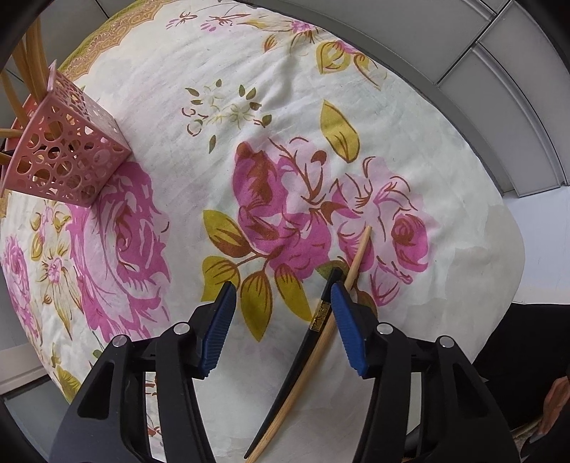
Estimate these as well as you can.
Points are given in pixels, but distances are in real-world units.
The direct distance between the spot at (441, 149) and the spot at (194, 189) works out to 0.19 m.
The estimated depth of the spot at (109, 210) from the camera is 0.14 m.
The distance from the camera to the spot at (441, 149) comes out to 0.14 m.
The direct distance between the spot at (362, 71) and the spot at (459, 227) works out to 0.15 m.
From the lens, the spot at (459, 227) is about 0.13 m away.
